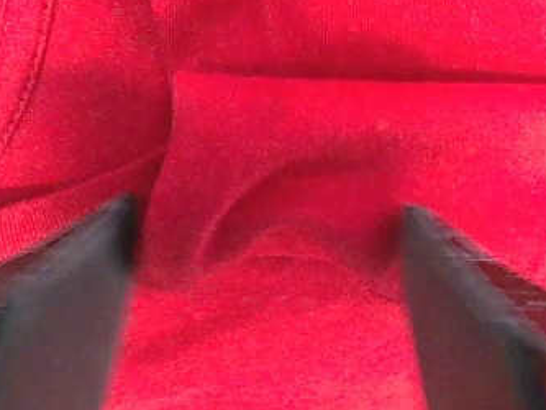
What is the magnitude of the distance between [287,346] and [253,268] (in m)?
0.033

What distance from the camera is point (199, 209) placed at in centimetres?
14.7

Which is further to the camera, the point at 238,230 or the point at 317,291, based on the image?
the point at 317,291

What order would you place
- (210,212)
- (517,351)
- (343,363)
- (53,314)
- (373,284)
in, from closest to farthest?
(517,351)
(53,314)
(210,212)
(373,284)
(343,363)

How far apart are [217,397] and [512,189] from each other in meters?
0.108

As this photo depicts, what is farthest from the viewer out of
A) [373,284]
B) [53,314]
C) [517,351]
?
[373,284]

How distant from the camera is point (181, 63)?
146mm

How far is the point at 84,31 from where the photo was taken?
0.139 meters

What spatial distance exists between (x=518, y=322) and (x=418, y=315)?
48 millimetres

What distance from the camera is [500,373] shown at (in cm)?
7.8

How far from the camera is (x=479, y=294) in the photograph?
9.2 cm

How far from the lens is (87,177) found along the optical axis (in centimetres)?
15.6

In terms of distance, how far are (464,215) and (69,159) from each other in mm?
101

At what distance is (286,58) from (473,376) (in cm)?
8.8

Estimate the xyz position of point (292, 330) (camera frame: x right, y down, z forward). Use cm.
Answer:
(0.6, 3.7, 19.7)

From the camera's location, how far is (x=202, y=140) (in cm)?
14.5

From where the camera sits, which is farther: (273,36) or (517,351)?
(273,36)

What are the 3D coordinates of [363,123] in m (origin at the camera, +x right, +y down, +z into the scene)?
(0.021, -0.019, 0.151)

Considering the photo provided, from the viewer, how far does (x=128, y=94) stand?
0.148 metres

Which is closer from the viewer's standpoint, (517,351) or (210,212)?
(517,351)

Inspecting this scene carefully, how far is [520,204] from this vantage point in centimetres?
17.1

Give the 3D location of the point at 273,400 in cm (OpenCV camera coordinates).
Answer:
(0.0, 6.1, 20.9)
